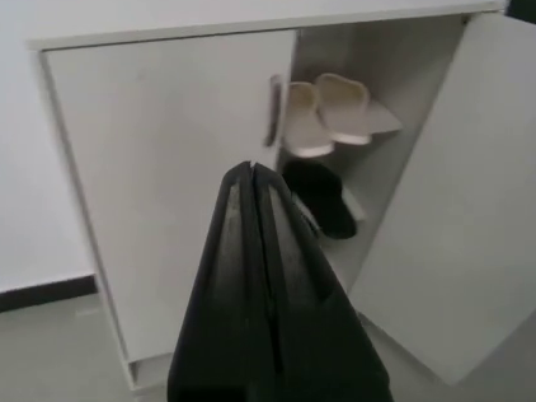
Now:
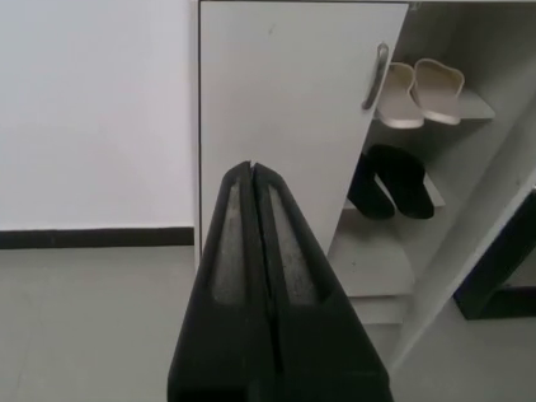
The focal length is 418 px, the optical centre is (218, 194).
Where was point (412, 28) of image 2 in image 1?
[308, 40]
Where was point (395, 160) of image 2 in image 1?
[310, 182]
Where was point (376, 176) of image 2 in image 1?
[296, 197]
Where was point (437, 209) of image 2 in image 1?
[359, 223]
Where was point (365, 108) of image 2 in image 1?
[267, 145]
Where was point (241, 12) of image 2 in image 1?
[99, 58]
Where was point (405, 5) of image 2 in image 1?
[293, 31]
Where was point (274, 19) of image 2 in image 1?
[143, 62]
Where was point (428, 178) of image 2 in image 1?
[347, 191]
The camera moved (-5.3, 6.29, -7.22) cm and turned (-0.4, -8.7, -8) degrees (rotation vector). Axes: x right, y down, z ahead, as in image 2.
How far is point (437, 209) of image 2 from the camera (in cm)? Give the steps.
In image 1: (359, 223)
Lens distortion: small
With the camera's turn undone = (359, 223) rotated by (0.4, 8.7, 8) degrees = (428, 247)
Disparity in y = 247 − 209 = 38 px
Pixels from centre = 247 − 194 = 53 px
Depth = (focal length × move down − pixels from centre × move ahead) / disparity = (418 × 6.29 − 53 × (-7.22)) / 38 = (2629.22 − (-382.66)) / 38 = 3011.88 / 38 = 79.3 cm
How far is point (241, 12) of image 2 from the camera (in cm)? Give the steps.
In image 1: (99, 58)
Lens distortion: small
With the camera's turn undone = (99, 58) rotated by (0.4, 8.7, 8) degrees = (184, 48)
Disparity in x = 184 − 241 = -57 px
Pixels from centre = 184 − 218 = -34 px
Depth = (focal length × move right − pixels from centre × move ahead) / disparity = (418 × (-5.3) − (-34) × (-7.22)) / (-57) = (-2215.4 − 245.48) / (-57) = -2460.88 / (-57) = 43.2 cm
